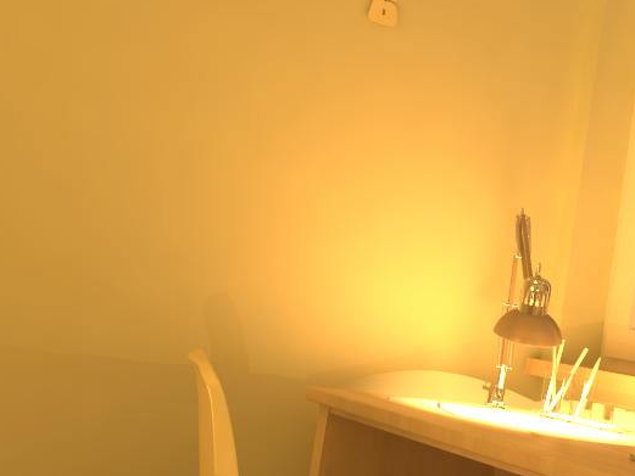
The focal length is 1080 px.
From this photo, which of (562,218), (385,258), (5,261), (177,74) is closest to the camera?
(5,261)

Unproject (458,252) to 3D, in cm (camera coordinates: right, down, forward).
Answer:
(34, 4, 258)

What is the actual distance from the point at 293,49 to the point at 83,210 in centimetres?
58

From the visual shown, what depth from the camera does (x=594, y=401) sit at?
230 centimetres

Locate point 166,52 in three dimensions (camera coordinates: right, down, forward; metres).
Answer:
(-0.31, -0.38, 2.23)

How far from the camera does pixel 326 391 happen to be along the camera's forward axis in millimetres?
2205

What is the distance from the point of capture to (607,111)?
8.92 feet

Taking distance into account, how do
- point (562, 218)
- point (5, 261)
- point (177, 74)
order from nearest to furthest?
point (5, 261) → point (177, 74) → point (562, 218)

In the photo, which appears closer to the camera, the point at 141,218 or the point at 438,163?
the point at 141,218

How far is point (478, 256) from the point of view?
260 centimetres

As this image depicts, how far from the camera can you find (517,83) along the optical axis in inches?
104

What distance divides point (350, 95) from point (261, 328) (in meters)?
0.56

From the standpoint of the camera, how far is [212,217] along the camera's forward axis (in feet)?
7.49

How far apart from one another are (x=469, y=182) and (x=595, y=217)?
0.37 m

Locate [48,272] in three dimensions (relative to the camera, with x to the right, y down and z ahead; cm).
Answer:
(-52, 7, 213)

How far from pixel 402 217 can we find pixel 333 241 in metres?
0.19

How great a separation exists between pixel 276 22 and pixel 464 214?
0.65m

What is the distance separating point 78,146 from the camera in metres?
2.15

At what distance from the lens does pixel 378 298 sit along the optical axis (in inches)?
97.4

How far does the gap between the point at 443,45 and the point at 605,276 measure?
733 mm

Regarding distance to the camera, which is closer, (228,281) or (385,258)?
(228,281)

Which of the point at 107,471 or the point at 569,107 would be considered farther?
the point at 569,107

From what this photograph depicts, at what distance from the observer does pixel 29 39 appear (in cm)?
210
